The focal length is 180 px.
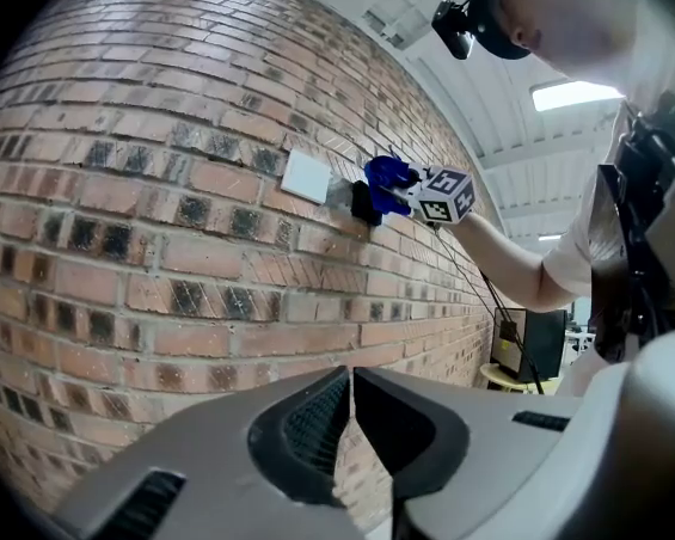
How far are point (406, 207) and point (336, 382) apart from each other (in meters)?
0.387

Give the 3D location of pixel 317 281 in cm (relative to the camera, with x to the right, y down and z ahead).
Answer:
(-3.8, 2.1, 33.3)

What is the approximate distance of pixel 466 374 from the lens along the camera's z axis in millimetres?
913

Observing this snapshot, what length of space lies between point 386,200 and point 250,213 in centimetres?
27.9

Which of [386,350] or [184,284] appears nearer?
[184,284]

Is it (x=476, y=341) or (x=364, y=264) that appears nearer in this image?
(x=364, y=264)

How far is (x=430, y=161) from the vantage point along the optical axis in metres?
0.672

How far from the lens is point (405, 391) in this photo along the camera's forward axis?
0.229 feet

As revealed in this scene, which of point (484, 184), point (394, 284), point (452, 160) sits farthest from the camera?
point (484, 184)

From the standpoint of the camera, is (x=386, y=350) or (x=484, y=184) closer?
(x=386, y=350)

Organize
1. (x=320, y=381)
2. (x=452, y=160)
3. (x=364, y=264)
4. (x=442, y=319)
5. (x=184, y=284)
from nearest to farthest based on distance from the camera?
(x=320, y=381) → (x=184, y=284) → (x=364, y=264) → (x=442, y=319) → (x=452, y=160)

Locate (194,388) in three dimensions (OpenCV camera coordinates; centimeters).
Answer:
(-21.7, 17.4, 19.9)

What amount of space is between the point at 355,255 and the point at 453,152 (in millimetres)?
1137

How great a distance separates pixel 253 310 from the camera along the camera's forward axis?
0.266 meters

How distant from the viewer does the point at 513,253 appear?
0.272m

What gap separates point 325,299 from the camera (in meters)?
0.341

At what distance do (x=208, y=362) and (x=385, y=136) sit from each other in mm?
709

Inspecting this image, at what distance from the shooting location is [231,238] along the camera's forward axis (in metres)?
0.252

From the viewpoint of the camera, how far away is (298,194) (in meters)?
0.312

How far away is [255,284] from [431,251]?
58.7cm

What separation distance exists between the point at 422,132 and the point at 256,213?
84.1 cm

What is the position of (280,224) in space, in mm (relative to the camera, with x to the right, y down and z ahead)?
(-98, -79, 298)

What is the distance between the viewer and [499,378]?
3.006 feet
